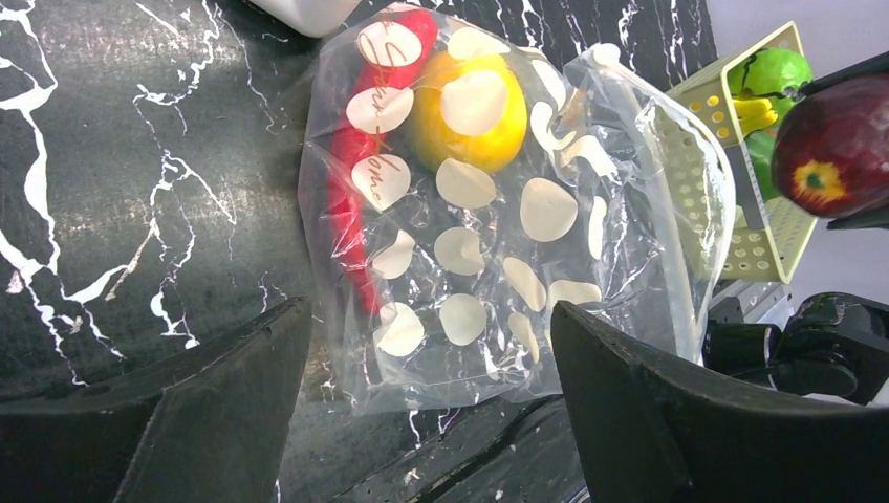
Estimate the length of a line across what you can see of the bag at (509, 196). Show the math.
Actual span ≈ 20.8 cm
Edge pixels: (303, 217), (729, 175)
Span in pixels = √((729 − 303)² + (217 − 175)²) = 428 px
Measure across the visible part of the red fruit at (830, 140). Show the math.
Actual span ≈ 6.9 cm
Edge pixels: (830, 87), (830, 217)
Span in pixels = 217 − 87 = 130 px
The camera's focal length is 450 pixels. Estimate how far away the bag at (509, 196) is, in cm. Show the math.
Distance from the camera = focal length × actual span ÷ span in pixels = 450 × 20.8 ÷ 428 = 21.9 cm
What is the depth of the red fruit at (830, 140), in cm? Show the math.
Distance from the camera = focal length × actual span ÷ span in pixels = 450 × 6.9 ÷ 130 = 23.9 cm
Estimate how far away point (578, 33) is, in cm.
40.1
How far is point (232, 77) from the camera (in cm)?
21.5
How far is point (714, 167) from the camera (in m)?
0.221
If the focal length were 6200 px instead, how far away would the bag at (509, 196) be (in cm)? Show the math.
Distance from the camera = focal length × actual span ÷ span in pixels = 6200 × 20.8 ÷ 428 = 301.3 cm
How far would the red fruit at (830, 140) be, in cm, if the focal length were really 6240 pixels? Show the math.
Distance from the camera = focal length × actual span ÷ span in pixels = 6240 × 6.9 ÷ 130 = 331.2 cm
